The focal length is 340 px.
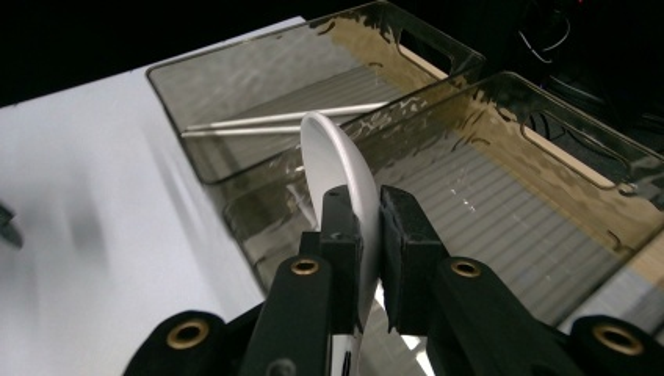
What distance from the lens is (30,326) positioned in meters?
0.24

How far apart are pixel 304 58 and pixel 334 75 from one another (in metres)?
0.05

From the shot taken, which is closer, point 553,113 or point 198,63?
point 553,113

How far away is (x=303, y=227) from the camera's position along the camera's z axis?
0.906 ft

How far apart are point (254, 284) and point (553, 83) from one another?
1.59 metres

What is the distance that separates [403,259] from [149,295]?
0.24 metres

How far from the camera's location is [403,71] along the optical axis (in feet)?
1.28

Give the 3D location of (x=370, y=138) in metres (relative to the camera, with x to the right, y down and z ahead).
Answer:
(0.030, -0.039, 0.267)

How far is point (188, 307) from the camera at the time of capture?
24.0 cm

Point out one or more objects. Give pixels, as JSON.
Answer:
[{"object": "spoon", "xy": [332, 154]}]

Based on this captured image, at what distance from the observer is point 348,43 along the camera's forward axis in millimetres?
386

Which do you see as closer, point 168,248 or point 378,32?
point 168,248

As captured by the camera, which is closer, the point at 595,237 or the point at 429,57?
the point at 595,237

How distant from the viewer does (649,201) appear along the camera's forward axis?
235 mm

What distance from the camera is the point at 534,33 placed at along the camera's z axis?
3.882 ft

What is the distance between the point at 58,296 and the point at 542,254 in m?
0.36

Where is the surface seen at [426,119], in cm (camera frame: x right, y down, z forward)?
(8.1, -5.8, 28.9)

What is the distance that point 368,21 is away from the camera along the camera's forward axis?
37.9 centimetres
